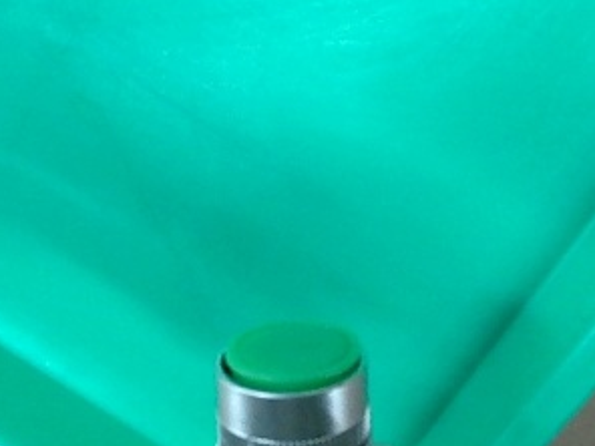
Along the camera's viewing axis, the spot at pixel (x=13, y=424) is 249 mm out.
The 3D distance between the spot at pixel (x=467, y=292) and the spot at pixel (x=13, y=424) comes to 148 mm.
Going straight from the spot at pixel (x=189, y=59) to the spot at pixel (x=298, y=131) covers 35 mm.
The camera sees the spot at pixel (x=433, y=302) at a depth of 214 mm.
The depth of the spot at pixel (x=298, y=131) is 209 mm.
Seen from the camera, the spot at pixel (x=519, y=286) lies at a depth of 205 mm.
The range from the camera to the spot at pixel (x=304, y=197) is 215 mm.
